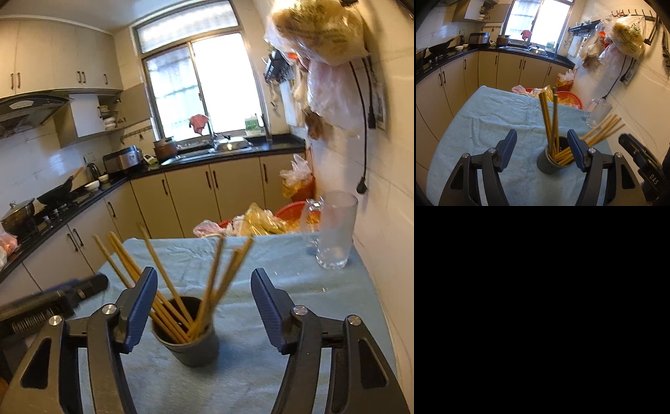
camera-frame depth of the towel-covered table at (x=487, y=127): 29.0 centimeters.
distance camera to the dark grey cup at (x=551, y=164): 18.8 centimeters.
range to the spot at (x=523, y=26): 139.2 centimeters.
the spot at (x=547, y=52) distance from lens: 161.9 centimeters.
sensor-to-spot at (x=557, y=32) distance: 145.8 centimeters.
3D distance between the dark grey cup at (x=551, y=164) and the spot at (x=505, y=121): 22.7 centimeters.
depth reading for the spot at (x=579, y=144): 8.5 centimeters.
